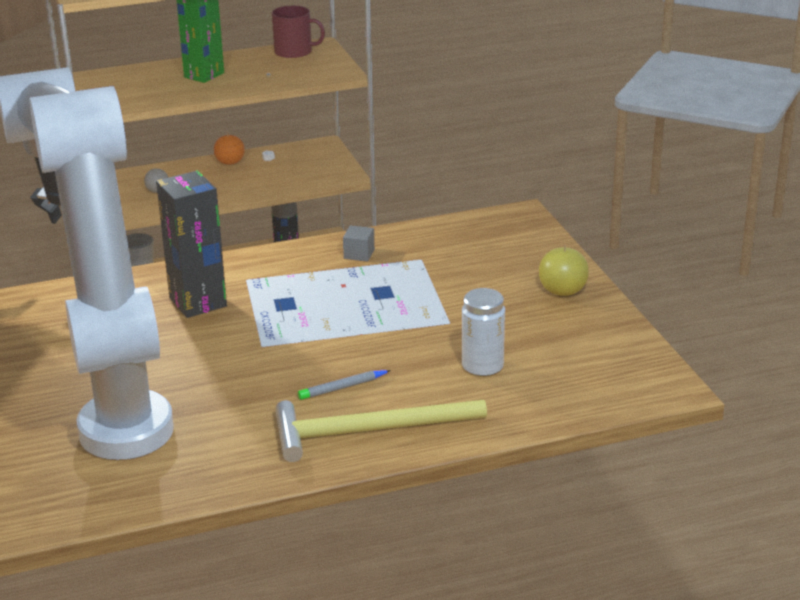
How long does the box at (x=192, y=243) measure from end to end? Reply in plain English. Answer: The physical length of the box at (x=192, y=243) comes to roughly 0.23 m.
How wide is the jar at (x=483, y=332), so I know how far to open the claw? Reply in plain English. Answer: The jar at (x=483, y=332) has a width of 0.06 m.
Give your best guess for how wide the box at (x=192, y=243) is. Reply in plain English. Answer: The physical width of the box at (x=192, y=243) comes out to 0.10 m.
How long is the jar at (x=483, y=332) in actual size? Reply in plain English. Answer: Taking its longest dimension, the jar at (x=483, y=332) measures about 0.13 m.
How far is the hammer at (x=366, y=422) from where the picture was taken? Reply in plain English. Answer: The range from the camera to the hammer at (x=366, y=422) is 2.05 m.
